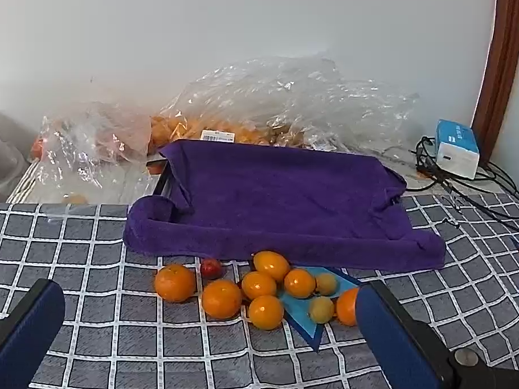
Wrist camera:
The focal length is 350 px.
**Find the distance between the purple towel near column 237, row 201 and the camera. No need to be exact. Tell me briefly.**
Looks like 48 cm.

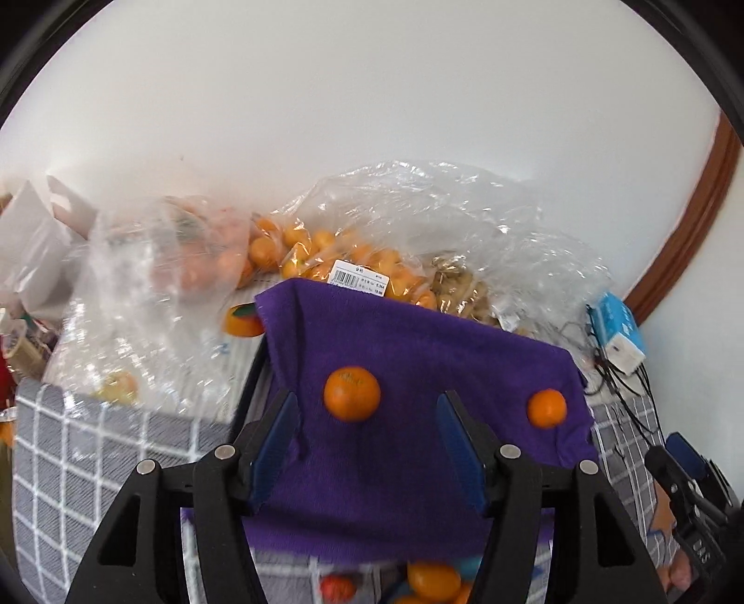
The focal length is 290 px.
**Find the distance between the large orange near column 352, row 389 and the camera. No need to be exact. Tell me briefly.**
Looks like 20 cm.

